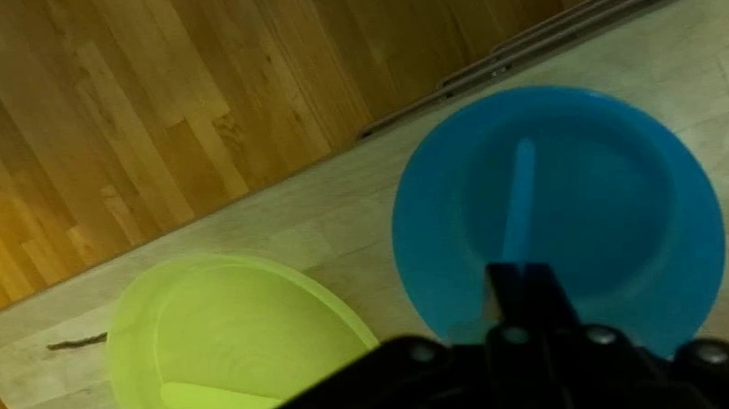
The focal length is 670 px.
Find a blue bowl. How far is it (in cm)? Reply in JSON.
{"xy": [626, 236], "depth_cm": 27.7}
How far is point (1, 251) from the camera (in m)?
1.82
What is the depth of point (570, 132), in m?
0.27
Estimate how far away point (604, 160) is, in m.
0.27
